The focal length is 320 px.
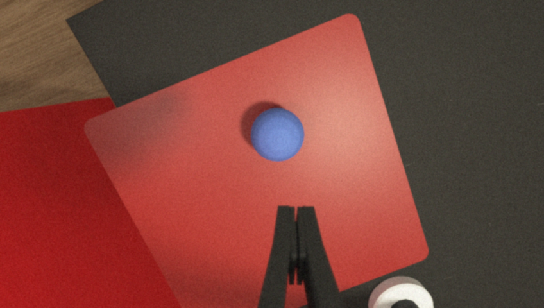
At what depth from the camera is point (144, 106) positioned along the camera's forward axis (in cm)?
39.5

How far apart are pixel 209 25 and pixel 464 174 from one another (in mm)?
387

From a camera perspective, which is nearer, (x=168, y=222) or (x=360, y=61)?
(x=360, y=61)

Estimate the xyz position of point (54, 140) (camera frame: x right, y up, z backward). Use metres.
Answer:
(-0.541, 0.034, -0.803)

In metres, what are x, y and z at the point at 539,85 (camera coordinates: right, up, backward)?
(0.348, 0.089, -0.419)

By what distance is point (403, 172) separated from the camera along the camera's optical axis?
1.428 feet

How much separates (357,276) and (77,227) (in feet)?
2.08

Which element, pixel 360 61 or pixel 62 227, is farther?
pixel 62 227

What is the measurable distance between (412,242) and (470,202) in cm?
9.8

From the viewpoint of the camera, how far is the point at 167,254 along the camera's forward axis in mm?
443

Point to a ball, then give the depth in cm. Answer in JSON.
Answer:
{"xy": [277, 135], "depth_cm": 34.9}

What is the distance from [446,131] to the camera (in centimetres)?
42.6

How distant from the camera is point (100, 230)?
0.81m

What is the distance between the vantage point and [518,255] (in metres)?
0.48

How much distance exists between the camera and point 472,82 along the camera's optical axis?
413 mm

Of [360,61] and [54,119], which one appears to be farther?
[54,119]

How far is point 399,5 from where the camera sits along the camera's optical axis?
38.5 cm

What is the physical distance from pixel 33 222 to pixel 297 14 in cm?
63.7
